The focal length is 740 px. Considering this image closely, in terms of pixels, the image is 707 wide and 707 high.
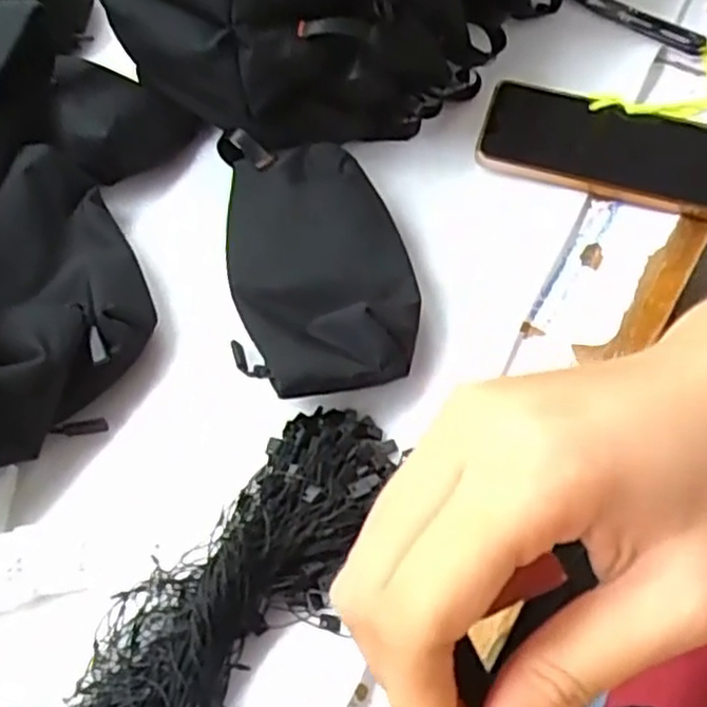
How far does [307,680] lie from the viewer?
343 millimetres

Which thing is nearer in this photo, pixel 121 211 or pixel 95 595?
pixel 95 595

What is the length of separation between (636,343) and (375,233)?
16.7cm

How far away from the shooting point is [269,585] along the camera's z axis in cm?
35.2

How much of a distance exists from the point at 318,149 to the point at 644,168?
0.24 metres

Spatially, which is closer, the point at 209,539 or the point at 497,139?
the point at 209,539

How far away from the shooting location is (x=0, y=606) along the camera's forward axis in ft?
1.20

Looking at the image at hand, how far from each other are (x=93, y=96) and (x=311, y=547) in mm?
348

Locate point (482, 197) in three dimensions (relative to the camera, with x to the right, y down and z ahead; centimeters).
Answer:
(8.9, -10.7, 51.2)

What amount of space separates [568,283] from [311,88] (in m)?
0.20

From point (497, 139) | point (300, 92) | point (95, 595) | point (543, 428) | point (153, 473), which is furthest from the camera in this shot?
point (497, 139)

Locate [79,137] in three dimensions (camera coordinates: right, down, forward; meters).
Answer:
(-0.178, -0.140, 0.482)

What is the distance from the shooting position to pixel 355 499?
0.37 meters

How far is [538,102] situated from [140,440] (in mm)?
354

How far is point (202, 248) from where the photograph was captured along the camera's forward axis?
1.575 feet

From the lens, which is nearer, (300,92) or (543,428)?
(543,428)

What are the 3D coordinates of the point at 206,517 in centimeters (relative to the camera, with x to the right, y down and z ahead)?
(-7.7, 8.6, 38.8)

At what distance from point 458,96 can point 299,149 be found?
0.14 m

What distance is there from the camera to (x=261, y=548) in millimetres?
355

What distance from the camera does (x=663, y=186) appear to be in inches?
21.37

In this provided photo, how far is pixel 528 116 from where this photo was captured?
0.53 meters

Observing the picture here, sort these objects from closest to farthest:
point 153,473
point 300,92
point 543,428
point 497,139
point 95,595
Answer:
point 543,428 < point 95,595 < point 153,473 < point 300,92 < point 497,139

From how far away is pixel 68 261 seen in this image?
1.456 feet
